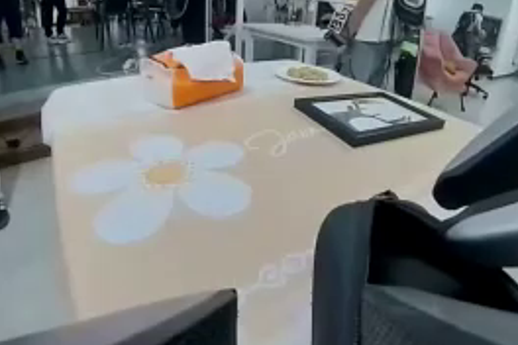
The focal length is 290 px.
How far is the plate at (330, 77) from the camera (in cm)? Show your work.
Actual span ≈ 14.7 cm
Opposite edges: (277, 75), (340, 75)
Apparent span = 340 - 277 = 63 px
Distance = focal length · actual span / apparent span = 290 · 14.7 / 63 = 67.7 cm
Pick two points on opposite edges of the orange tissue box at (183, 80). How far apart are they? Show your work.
Actual span ≈ 16.3 cm
Opposite edges: (143, 77), (241, 86)
Apparent span = √((241 - 143)² + (86 - 77)²) = 98 px
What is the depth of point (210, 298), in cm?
8.6
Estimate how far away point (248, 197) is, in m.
0.266
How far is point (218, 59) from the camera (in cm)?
47.3
